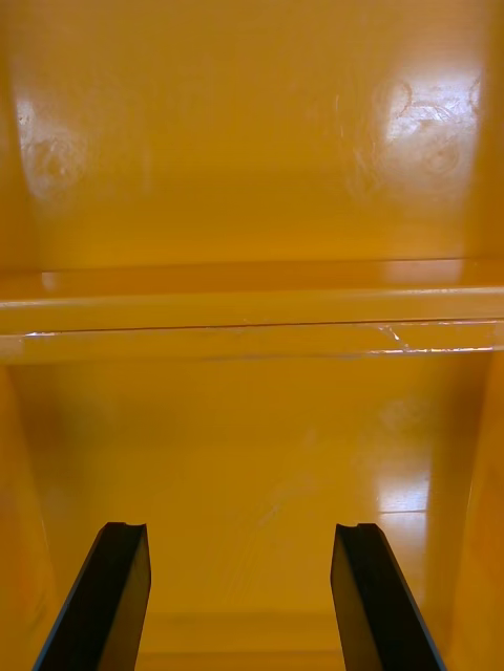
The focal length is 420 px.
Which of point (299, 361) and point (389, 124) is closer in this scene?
point (389, 124)

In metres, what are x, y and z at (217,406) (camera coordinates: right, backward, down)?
(-0.016, -0.266, 0.046)

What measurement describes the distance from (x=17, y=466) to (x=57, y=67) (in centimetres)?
23.5

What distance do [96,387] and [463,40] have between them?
0.280 m

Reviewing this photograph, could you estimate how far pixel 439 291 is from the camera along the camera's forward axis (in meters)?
0.182

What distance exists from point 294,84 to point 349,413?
0.637 ft

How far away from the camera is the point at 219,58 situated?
0.210m

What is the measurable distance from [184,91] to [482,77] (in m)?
0.155

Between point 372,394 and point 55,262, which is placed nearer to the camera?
point 55,262

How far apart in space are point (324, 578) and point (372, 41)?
0.346 metres

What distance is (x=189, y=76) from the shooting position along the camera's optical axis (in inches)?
8.38

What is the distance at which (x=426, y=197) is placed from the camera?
0.231 m

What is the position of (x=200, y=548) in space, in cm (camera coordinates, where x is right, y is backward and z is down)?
(-3.1, -29.9, 15.5)

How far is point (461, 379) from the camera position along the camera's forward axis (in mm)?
262

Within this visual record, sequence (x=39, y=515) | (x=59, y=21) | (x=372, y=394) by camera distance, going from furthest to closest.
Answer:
(x=39, y=515)
(x=372, y=394)
(x=59, y=21)

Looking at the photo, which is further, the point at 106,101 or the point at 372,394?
the point at 372,394

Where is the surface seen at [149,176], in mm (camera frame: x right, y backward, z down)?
(-51, -227, -87)

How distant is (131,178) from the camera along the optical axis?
22.7 cm

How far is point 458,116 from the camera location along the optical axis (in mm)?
219

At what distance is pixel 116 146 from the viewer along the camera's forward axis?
0.730 ft

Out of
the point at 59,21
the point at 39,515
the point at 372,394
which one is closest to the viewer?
the point at 59,21

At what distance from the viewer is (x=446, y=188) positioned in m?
0.229

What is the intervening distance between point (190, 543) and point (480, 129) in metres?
0.319
